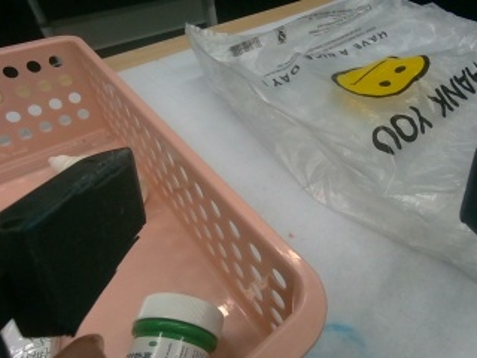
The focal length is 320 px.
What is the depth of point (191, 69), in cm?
39.1
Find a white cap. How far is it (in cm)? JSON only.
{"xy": [173, 306], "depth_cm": 14.2}
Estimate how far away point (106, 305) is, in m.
0.18
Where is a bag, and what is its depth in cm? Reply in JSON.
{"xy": [383, 85], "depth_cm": 32.4}
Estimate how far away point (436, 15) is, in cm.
44.6
